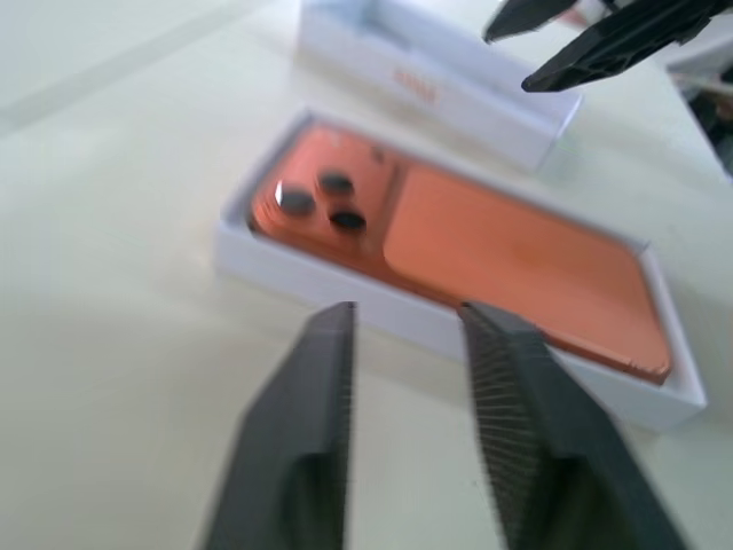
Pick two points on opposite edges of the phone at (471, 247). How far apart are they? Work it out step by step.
Real size ≈ 15.6 cm
Edge pixels: (273, 169), (659, 321)
Size in the image = √((659 − 273)² + (321 − 169)²) = 415 px
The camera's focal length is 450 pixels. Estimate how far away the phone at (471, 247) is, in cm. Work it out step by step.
Depth = focal length × real size / size in the image = 450 × 15.6 / 415 = 16.9 cm
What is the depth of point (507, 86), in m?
0.332
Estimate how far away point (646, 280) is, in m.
0.189
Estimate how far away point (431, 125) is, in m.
0.278
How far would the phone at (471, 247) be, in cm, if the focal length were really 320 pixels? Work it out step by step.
Depth = focal length × real size / size in the image = 320 × 15.6 / 415 = 12.0 cm
